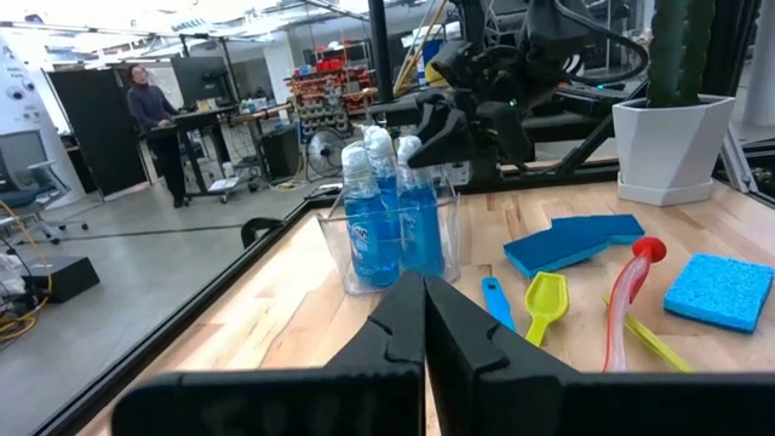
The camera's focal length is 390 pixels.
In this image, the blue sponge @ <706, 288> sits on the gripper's right.
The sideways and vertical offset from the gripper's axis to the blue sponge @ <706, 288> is 10 in to the right and 4 in down.
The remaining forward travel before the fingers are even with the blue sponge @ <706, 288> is 8 in.
